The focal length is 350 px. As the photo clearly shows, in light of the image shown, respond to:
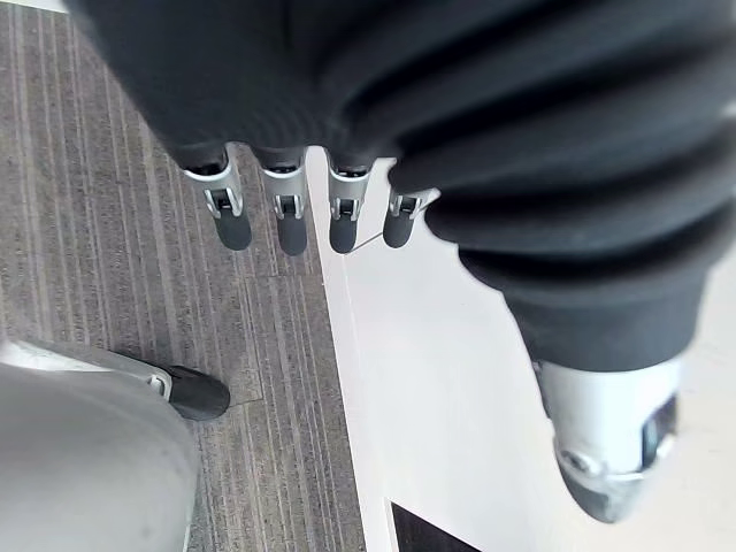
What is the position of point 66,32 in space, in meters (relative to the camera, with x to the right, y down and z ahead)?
(-0.467, -0.381, 0.517)

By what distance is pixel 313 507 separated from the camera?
2.140 feet

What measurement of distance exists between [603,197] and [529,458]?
409mm

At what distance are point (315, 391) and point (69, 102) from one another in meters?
0.600

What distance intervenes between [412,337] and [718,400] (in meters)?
0.361

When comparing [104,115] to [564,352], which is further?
[104,115]

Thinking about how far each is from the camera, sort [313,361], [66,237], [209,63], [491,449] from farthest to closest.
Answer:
[313,361] → [66,237] → [491,449] → [209,63]

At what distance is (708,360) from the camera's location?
0.773 feet

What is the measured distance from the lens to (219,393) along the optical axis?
56.4 centimetres

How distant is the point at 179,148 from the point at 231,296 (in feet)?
1.828

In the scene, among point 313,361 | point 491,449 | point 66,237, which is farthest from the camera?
point 313,361

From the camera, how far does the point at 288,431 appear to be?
63.7 centimetres

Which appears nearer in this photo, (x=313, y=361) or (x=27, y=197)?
(x=27, y=197)

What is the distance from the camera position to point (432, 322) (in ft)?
1.635

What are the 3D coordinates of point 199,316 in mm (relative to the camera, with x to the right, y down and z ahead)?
(-292, 50, 576)

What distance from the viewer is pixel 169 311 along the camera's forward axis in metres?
0.555

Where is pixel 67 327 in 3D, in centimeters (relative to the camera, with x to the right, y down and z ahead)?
(-43.5, 5.7, 49.1)

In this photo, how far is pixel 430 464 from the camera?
0.547 metres

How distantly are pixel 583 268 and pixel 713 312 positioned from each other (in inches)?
10.12

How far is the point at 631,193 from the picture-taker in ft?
0.157

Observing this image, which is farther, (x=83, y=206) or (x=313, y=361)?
(x=313, y=361)

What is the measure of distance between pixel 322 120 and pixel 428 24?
2.6cm

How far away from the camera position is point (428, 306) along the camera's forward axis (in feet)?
1.655
